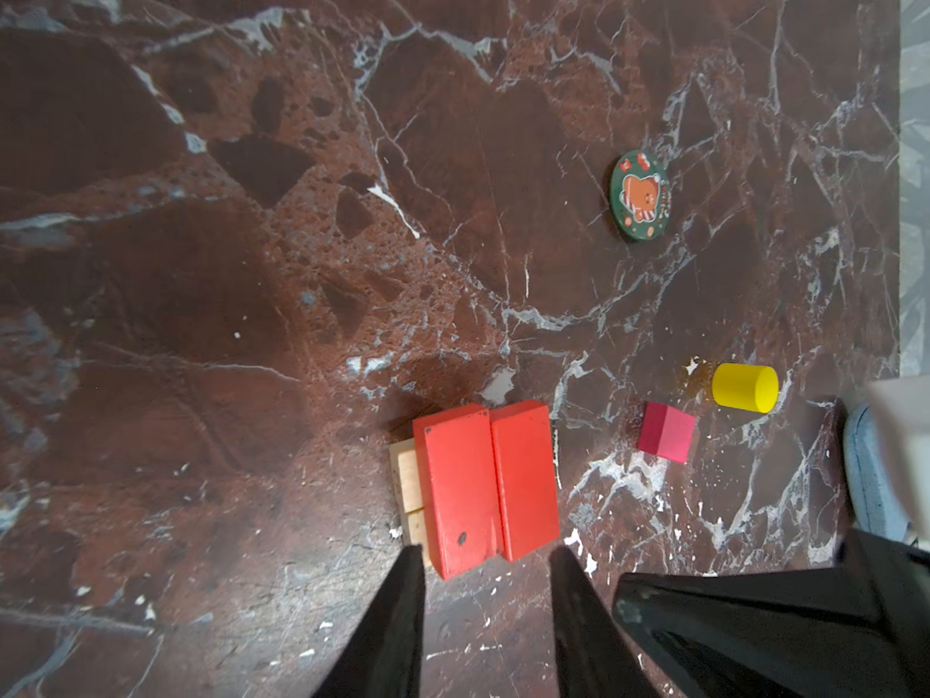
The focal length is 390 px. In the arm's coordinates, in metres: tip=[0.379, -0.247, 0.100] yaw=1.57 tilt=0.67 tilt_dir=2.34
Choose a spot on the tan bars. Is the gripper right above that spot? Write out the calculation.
Tan bars: at (408, 483)
Spot straight below the gripper: (395, 476)
Error right in the image ≈ 0.006 m
Error up in the image ≈ -0.003 m
Image right, in the arm's axes = (cos(yaw), sin(yaw)) = (cos(1.57), sin(1.57)) = (0.001, 1.000)
Image up, in the arm's axes = (-sin(yaw), cos(yaw)) = (-1.000, 0.001)
Move = error right × image right + error up × image up = 0.006 × (0.001, 1.000) + (-0.003) × (-1.000, 0.001) = (0.003, 0.006) m
New position = tip + move = (0.379, -0.247) + (0.003, 0.006) = (0.382, -0.241) m
Distance to move = √(0.003² + 0.006²) = 0.007 m
Lined up (within 0.02 m)? 0.007 < 0.02, so yes
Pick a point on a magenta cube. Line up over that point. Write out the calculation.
Magenta cube: at (665, 432)
Spot straight below the gripper: (395, 476)
Error right in the image ≈ 0.168 m
Error up in the image ≈ -0.001 m
Image right, in the arm's axes = (cos(yaw), sin(yaw)) = (cos(1.57), sin(1.57)) = (0.001, 1.000)
Image up, in the arm's axes = (-sin(yaw), cos(yaw)) = (-1.000, 0.001)
Move = error right × image right + error up × image up = 0.168 × (0.001, 1.000) + (-0.001) × (-1.000, 0.001) = (0.001, 0.168) m
New position = tip + move = (0.379, -0.247) + (0.001, 0.168) = (0.380, -0.079) m
Distance to move = √(0.001² + 0.168²) = 0.168 m
Lined up already (within 0.02 m)? 0.168 ≥ 0.02, so no
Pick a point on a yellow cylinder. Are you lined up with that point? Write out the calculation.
Yellow cylinder: at (744, 387)
Spot straight below the gripper: (395, 476)
Error right in the image ≈ 0.240 m
Error up in the image ≈ 0.021 m
Image right, in the arm's axes = (cos(yaw), sin(yaw)) = (cos(1.57), sin(1.57)) = (0.001, 1.000)
Image up, in the arm's axes = (-sin(yaw), cos(yaw)) = (-1.000, 0.001)
Move = error right × image right + error up × image up = 0.240 × (0.001, 1.000) + 0.021 × (-1.000, 0.001) = (-0.021, 0.240) m
New position = tip + move = (0.379, -0.247) + (-0.021, 0.240) = (0.358, -0.007) m
Distance to move = √((-0.021)² + 0.240²) = 0.241 m
Lined up (within 0.02 m)? 0.241 ≥ 0.02, so no
